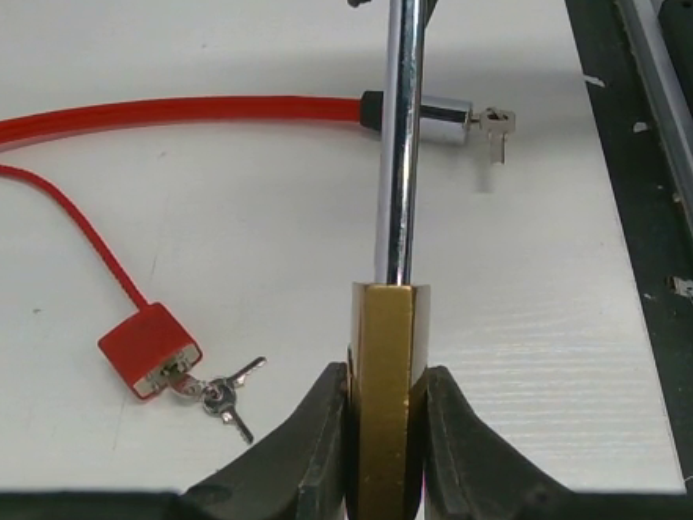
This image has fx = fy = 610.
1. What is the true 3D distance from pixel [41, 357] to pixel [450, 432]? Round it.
0.26 metres.
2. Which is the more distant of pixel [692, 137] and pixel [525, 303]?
Pixel [692, 137].
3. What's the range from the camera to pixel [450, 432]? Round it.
0.10 metres.
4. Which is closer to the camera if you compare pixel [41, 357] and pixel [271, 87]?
Pixel [41, 357].
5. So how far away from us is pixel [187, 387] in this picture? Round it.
0.27 metres.
